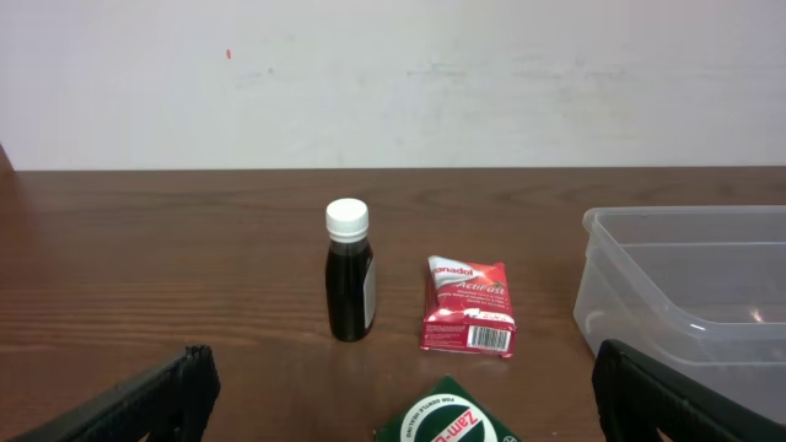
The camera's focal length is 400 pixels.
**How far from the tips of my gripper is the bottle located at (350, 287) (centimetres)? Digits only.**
20.1

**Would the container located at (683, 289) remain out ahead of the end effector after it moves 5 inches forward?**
yes

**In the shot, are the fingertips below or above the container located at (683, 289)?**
below

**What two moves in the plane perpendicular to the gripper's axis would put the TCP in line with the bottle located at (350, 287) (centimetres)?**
left: 3.3 / down: 10.0

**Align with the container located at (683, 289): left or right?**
right

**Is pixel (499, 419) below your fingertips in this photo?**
yes

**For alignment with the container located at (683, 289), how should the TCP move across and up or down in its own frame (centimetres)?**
right: 24.2 / down: 12.4

